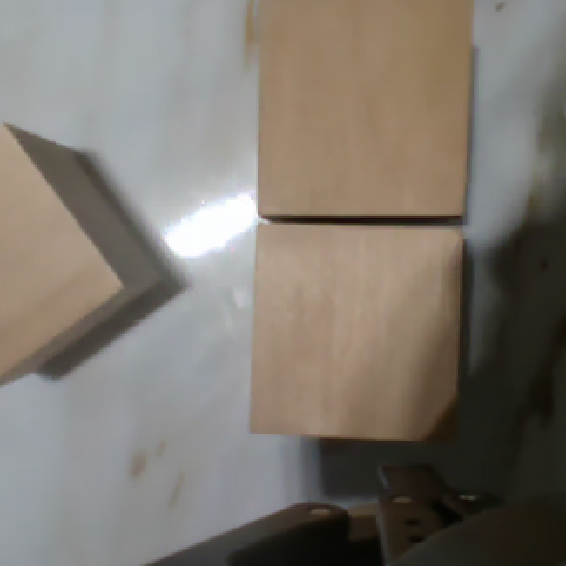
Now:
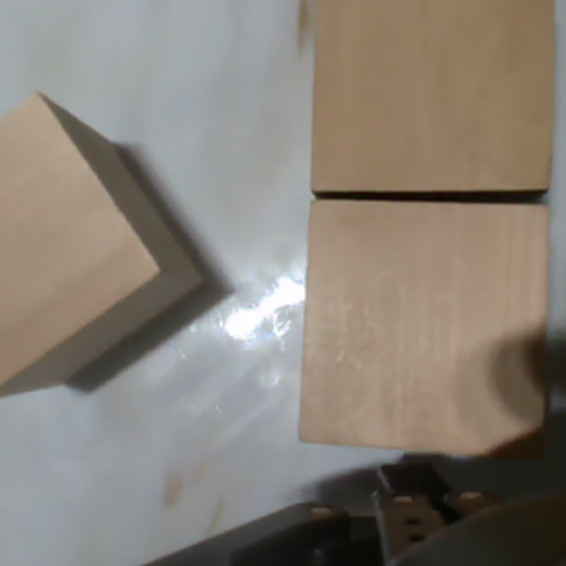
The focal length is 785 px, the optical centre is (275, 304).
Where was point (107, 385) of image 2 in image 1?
[73, 372]
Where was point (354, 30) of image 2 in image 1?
[293, 68]
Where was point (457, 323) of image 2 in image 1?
[384, 330]
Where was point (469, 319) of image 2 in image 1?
[395, 327]
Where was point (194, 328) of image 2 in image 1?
[152, 320]
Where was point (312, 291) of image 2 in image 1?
[260, 303]
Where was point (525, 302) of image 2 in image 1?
[442, 311]
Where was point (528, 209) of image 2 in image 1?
[446, 232]
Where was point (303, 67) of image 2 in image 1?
[248, 76]
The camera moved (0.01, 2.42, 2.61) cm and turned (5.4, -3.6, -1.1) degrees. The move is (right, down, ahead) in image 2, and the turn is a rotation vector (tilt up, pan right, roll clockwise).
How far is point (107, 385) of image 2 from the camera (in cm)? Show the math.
Same point in image 1: (73, 372)
Lens distortion: small
With the camera's turn undone = (73, 372) rotated by (-5.4, 3.6, 1.1) degrees = (121, 442)
Shift in y = 442 - 385 = 57 px
Pixels from centre = 442 - 304 = 138 px
Depth = (focal length * move down - pixels from centre * move ahead) / shift = (785 * 2.42 - 138 * 2.61) / 57 = (1899.7 - 360.18) / 57 = 1539.52 / 57 = 27.0 cm
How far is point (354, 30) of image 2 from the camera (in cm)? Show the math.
Same point in image 1: (293, 68)
Lens distortion: small
With the camera's turn undone = (293, 68) rotated by (-5.4, 3.6, 1.1) degrees = (345, 147)
Shift in y = 147 - 30 = 117 px
Pixels from centre = 147 - 304 = -157 px
Depth = (focal length * move down - pixels from centre * move ahead) / shift = (785 * 2.42 - (-157) * 2.61) / 117 = (1899.7 - (-409.77)) / 117 = 2309.47 / 117 = 19.7 cm
